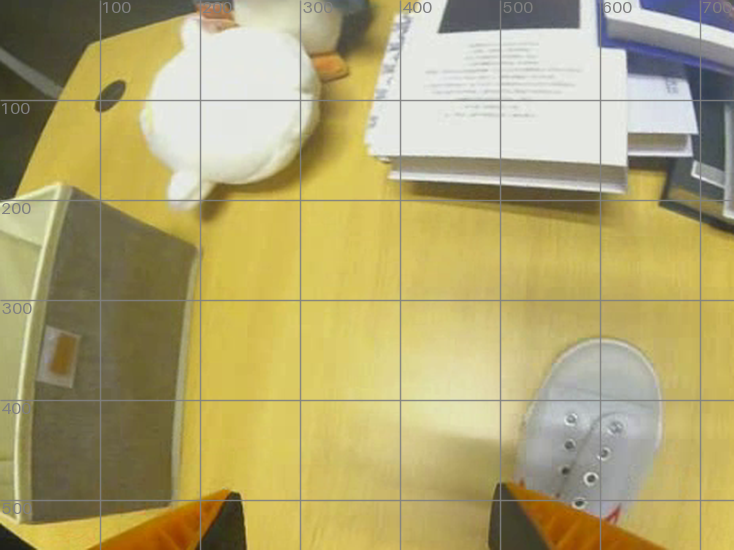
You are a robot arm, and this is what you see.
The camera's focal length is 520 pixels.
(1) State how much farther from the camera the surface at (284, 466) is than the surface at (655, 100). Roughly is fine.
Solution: about 0.09 m
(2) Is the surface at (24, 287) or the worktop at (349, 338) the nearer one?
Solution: the worktop at (349, 338)
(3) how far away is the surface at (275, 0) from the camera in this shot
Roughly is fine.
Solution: about 0.38 m
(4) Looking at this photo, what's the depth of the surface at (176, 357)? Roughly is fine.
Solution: about 0.43 m
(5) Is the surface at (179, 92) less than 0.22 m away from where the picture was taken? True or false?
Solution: false
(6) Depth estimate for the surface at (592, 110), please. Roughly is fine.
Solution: about 0.27 m
